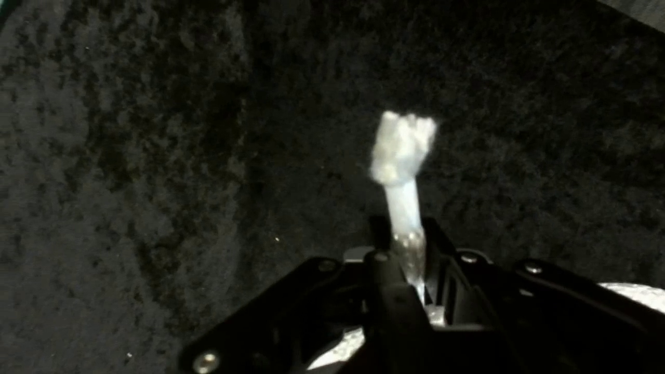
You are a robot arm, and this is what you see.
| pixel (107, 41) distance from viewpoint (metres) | 0.220 |
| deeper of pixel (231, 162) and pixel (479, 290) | pixel (231, 162) |
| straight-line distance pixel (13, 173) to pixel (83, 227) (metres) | 0.055 |
